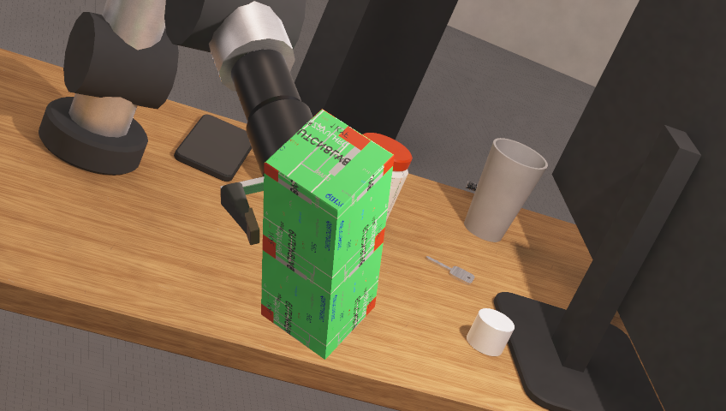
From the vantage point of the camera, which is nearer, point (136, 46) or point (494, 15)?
point (136, 46)

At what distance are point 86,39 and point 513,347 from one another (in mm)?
547

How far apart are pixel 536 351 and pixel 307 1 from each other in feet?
9.681

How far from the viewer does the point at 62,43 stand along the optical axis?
352.3cm

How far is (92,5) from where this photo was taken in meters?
3.797

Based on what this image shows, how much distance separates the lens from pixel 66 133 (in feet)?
5.320

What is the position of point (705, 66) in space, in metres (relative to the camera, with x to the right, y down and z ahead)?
(0.352, -0.143, 1.608)

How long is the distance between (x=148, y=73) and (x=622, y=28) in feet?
11.080

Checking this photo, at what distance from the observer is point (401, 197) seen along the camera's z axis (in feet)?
6.253

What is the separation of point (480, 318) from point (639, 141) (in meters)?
0.270

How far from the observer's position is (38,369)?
2383mm

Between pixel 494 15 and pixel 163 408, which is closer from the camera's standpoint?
pixel 163 408

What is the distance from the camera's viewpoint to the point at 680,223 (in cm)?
155.7

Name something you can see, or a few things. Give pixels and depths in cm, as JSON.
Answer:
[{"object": "cylinder", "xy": [490, 332], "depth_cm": 161.9}, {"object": "phone", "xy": [214, 148], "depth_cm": 179.3}]

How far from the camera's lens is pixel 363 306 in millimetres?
1272

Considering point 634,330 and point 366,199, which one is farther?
point 634,330

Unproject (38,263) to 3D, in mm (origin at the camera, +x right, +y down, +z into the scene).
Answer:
(-297, 53, 1438)

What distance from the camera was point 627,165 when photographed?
67.50 inches
